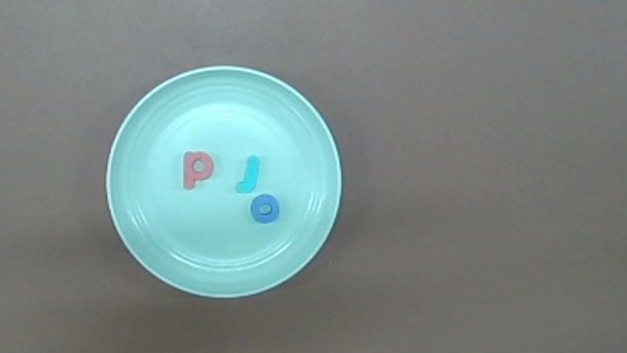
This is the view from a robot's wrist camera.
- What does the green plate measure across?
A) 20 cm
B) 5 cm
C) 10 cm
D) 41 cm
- A) 20 cm
